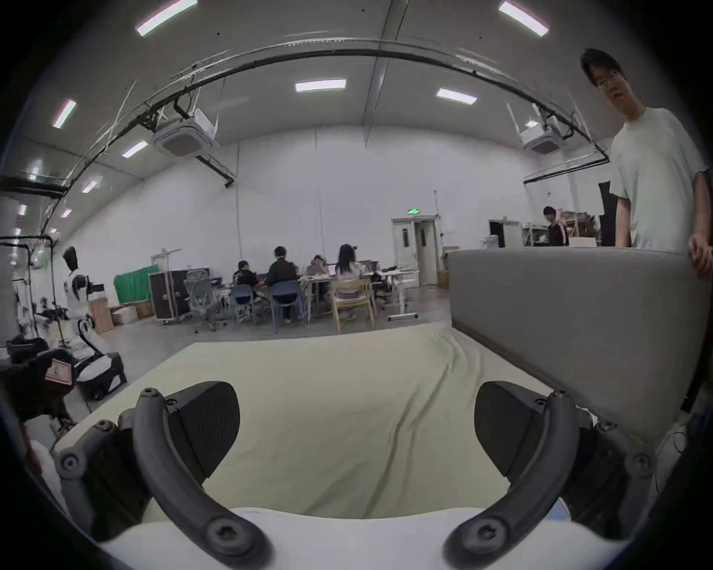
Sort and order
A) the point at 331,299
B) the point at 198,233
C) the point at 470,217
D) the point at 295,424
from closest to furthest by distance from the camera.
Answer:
the point at 295,424 → the point at 331,299 → the point at 198,233 → the point at 470,217

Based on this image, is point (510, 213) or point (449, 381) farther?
point (510, 213)

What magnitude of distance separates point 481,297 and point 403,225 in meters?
5.636

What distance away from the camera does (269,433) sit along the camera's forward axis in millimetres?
529

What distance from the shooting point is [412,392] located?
0.709 metres

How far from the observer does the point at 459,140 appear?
19.772 ft

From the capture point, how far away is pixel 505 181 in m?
6.406

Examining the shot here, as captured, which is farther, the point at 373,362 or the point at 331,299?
the point at 331,299

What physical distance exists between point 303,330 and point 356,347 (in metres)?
2.200

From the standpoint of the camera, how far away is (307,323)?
3.607 m

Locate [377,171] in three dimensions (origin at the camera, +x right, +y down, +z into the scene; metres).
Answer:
(0.650, -3.517, 5.889)

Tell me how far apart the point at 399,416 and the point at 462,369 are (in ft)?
1.274

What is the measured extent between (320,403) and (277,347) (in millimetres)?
694

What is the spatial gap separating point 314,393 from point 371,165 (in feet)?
21.613

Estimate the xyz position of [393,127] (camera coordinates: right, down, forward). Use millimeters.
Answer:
(1261, -5308, 5770)

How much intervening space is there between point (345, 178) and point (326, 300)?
3.718 m

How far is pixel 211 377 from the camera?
86.5cm

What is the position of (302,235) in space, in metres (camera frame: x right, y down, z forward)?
(-1.553, -1.433, 5.870)

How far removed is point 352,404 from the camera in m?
0.682

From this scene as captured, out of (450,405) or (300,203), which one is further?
(300,203)

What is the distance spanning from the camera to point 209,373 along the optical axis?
89.9cm

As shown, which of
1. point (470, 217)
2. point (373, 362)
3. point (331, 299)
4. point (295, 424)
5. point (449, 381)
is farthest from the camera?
point (470, 217)

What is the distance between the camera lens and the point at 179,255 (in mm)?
5475
